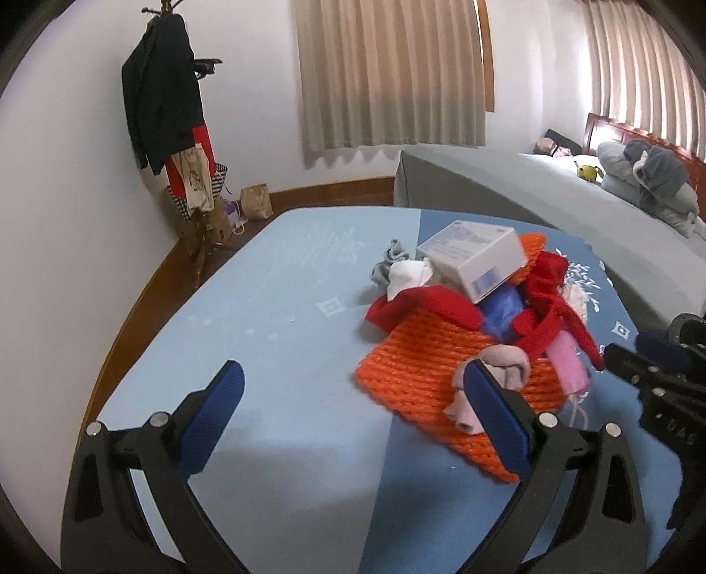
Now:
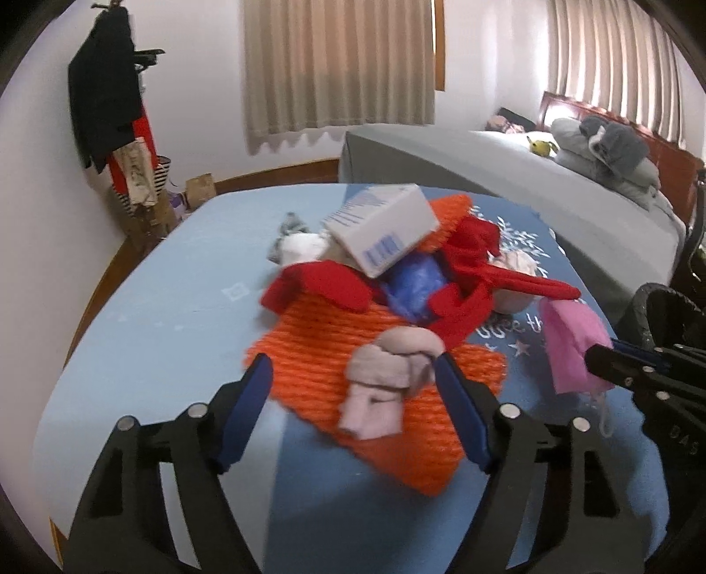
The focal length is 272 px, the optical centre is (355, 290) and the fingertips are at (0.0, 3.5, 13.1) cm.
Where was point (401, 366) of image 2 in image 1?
[500, 376]
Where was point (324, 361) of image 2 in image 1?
[427, 372]
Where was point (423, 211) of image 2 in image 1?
[517, 250]
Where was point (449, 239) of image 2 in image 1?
[530, 272]
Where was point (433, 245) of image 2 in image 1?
[520, 278]
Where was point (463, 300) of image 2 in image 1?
[538, 322]
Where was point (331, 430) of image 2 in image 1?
[434, 429]
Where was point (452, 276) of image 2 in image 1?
[528, 303]
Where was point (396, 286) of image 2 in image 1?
[488, 310]
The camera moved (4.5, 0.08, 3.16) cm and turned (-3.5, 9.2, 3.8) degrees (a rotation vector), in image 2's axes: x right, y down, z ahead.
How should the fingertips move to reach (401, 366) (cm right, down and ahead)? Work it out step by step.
Match in image 1: (500, 376)
Lens distortion: too large to triangulate
Depth by eye ≈ 12.5 cm
Right of the camera ≈ 2.2 cm
Down from the camera ≈ 3.7 cm
Offset = (right, down, depth) − fingertips = (2.2, 3.7, 12.5) − (0.0, 3.5, 13.1) = (2.2, 0.2, -0.6) cm
Would closing now pinch that exact spot? maybe
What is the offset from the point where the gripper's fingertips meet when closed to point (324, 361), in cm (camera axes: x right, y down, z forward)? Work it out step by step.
Match in image 1: (427, 372)
Lens distortion: too large to triangulate
Depth by eye ≈ 16.3 cm
Right of the camera ≈ -1.9 cm
Down from the camera ≈ 4.4 cm
Offset = (right, down, depth) − fingertips = (-1.9, 4.4, 16.3) − (0.0, 3.5, 13.1) = (-1.9, 0.9, 3.2) cm
Would closing now pinch that exact spot? no
